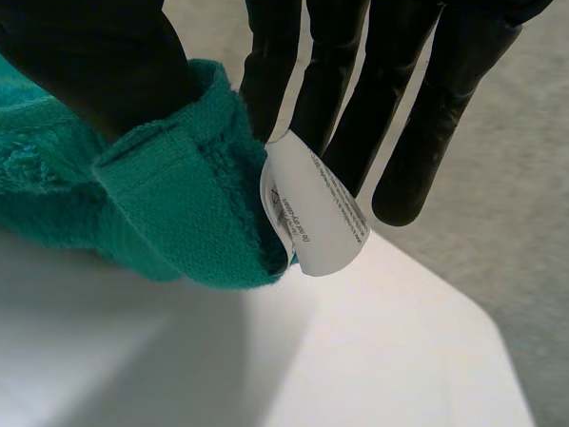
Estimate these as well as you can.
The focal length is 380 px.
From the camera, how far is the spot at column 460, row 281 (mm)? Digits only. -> 647
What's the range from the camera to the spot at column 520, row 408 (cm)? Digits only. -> 44.1
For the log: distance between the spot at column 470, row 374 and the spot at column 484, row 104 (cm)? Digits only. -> 38.1
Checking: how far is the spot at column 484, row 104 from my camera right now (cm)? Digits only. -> 55.8
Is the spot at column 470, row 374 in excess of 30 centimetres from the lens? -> yes
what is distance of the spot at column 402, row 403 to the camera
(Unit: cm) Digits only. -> 32.8
